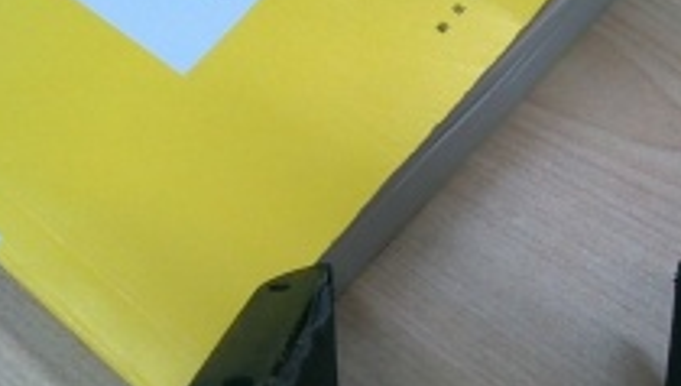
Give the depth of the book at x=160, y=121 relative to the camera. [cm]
Depth: 11.7 cm.
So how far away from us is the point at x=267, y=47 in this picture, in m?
It's about 0.118 m away.
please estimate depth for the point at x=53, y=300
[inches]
Roughly 4.2 in from the viewpoint.
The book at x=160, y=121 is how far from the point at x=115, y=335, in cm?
That's roughly 3.5 cm.
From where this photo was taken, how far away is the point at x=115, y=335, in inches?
Around 3.9 in.
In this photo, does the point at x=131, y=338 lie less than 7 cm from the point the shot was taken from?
no
